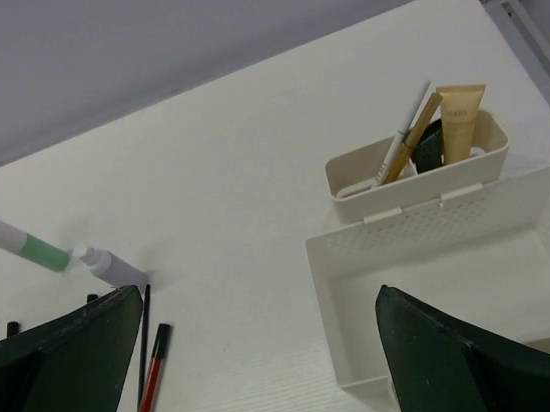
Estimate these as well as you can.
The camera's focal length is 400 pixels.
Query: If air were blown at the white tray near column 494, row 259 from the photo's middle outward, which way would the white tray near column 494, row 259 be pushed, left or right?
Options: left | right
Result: right
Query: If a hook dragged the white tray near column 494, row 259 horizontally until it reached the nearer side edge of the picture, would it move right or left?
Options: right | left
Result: right
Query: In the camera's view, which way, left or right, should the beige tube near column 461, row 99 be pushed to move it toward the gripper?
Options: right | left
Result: left
